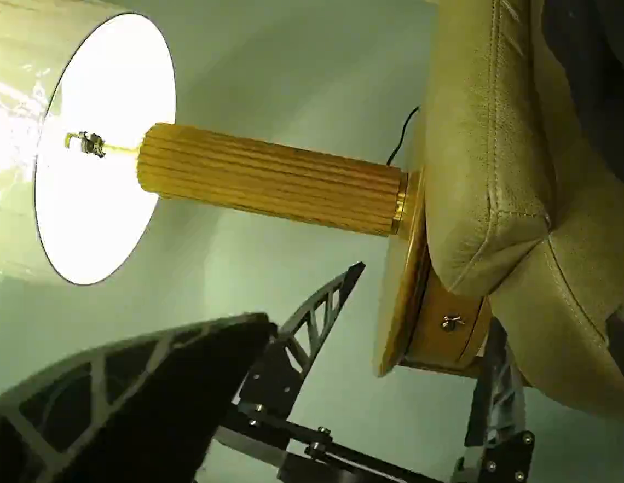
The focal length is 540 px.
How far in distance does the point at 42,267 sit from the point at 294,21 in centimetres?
97.0

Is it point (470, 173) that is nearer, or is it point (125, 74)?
point (470, 173)

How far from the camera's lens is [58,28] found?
2.455 feet

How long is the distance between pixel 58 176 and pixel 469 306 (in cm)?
71.0

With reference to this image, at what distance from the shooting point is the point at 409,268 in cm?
64.5

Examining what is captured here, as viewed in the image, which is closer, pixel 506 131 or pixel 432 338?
pixel 506 131

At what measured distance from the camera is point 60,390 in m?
0.085

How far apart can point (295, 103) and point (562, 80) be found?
1.069 meters

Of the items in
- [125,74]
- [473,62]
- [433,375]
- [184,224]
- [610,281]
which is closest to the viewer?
[610,281]

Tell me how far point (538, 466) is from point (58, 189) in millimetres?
1075

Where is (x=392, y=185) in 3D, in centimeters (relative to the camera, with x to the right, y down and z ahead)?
(12.2, -8.9, 85.2)

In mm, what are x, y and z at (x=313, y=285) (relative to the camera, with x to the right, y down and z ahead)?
(-2, 99, 1219)

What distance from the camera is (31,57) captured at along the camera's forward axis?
721 millimetres

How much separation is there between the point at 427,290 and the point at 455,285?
236 millimetres

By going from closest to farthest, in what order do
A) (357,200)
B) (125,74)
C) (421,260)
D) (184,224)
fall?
1. (421,260)
2. (357,200)
3. (125,74)
4. (184,224)

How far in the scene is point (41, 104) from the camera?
705mm

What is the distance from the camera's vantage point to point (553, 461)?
108.2cm

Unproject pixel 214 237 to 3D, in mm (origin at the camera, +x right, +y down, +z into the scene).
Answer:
(-224, -8, 1260)

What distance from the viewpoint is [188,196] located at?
2.945 feet

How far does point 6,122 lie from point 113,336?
0.599m

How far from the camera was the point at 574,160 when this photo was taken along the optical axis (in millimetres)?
337

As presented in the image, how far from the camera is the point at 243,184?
86.7 cm

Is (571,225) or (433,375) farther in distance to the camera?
(433,375)
